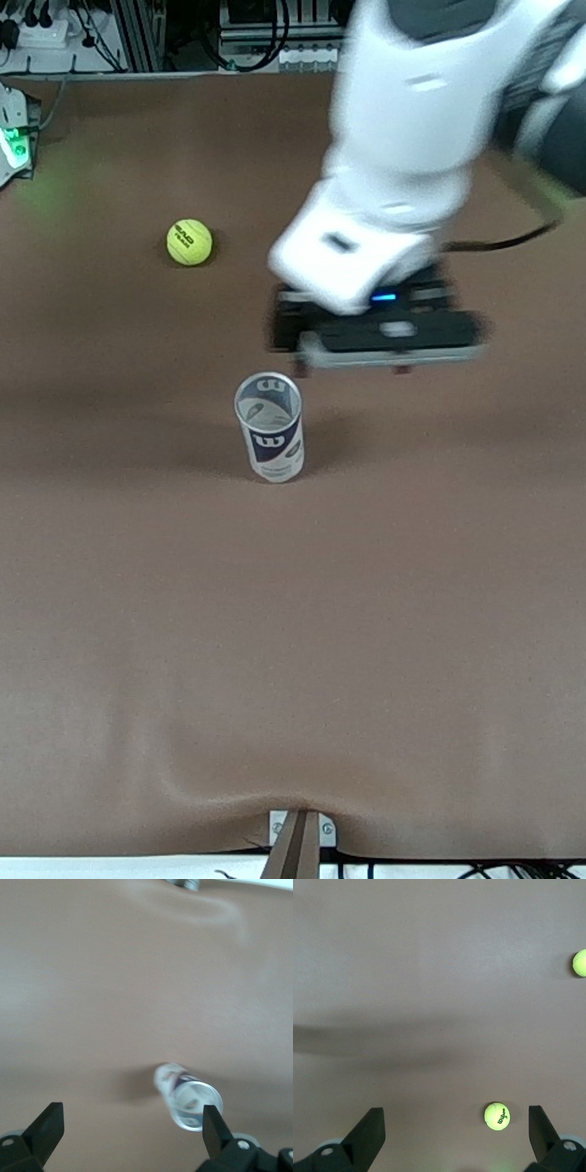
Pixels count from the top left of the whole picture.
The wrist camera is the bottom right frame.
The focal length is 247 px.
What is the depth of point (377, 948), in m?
0.62
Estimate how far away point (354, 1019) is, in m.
0.65
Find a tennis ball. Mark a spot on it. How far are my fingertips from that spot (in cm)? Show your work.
Where the fingertips would meet: at (457, 1110), depth ≈ 16.4 cm
Tennis ball: at (497, 1116), depth ≈ 63.3 cm
Ahead = object depth − fingertip depth = 63.3 − 16.4 = 46.9 cm
Right of the fingertips ≈ 7.3 cm
Down from the fingertips ≈ 18.8 cm
Straight-line distance = √(ahead² + right² + down²) = √(46.9² + 7.3² + 18.8²) = 51.1 cm
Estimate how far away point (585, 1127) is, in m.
0.70
